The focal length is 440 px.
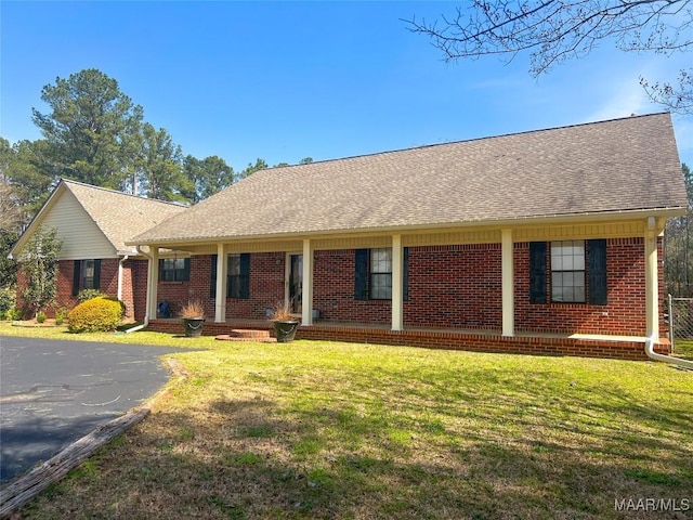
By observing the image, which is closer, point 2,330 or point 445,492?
point 445,492

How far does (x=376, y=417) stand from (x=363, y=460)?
1.18 meters

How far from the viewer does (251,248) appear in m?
13.4

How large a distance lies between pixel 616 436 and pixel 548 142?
11.2 meters

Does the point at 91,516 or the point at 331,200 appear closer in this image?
the point at 91,516

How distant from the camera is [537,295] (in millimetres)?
10594

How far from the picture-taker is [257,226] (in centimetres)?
1278

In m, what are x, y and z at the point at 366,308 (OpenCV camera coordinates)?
(0.58, 1.38, 12.60)

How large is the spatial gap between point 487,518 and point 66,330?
51.4 feet

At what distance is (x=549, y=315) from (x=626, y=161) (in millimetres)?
4130

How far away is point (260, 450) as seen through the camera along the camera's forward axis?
3779 millimetres

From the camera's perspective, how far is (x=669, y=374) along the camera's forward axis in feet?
23.5

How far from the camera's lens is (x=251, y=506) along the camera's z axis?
288 cm

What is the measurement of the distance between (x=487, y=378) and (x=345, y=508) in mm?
4506

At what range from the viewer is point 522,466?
3492mm

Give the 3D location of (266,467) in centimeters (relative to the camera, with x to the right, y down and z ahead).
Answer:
(-62, 162, 344)

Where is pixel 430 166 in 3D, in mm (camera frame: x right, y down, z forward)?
(2736, -3054, 14297)

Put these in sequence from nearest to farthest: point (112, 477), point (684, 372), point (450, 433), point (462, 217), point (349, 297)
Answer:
point (112, 477)
point (450, 433)
point (684, 372)
point (462, 217)
point (349, 297)

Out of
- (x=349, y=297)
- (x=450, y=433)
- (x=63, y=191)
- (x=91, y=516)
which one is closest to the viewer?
(x=91, y=516)

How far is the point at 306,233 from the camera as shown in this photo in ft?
37.9

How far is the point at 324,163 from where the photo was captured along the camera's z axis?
1783cm

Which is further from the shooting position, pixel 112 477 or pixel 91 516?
pixel 112 477

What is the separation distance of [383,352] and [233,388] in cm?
417
